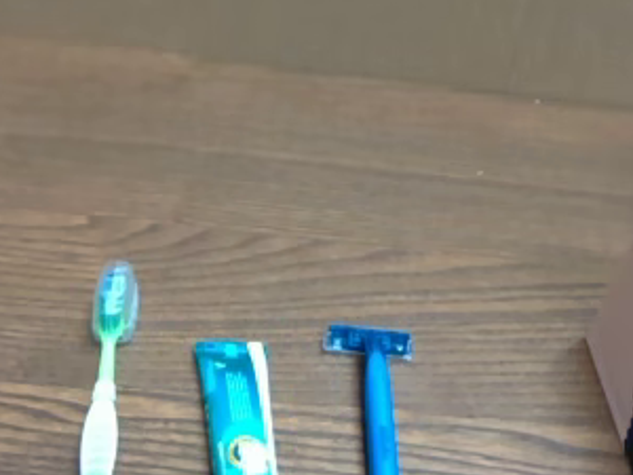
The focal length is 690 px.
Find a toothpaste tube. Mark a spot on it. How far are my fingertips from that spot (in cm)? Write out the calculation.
Where the fingertips would meet: pixel (293, 401), depth ≈ 9.5 cm
Toothpaste tube: pixel (235, 368), depth ≈ 30.1 cm
Forward = object depth - fingertip depth = 30.1 - 9.5 = 20.6 cm
Right of the fingertips ≈ -2.8 cm
Down from the fingertips ≈ 5.8 cm
Straight-line distance = √(forward² + right² + down²) = √(20.6² + (-2.8)² + 5.8²) = 21.6 cm
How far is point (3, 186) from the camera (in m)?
0.407
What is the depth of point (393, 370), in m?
0.326
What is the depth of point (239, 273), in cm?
37.1
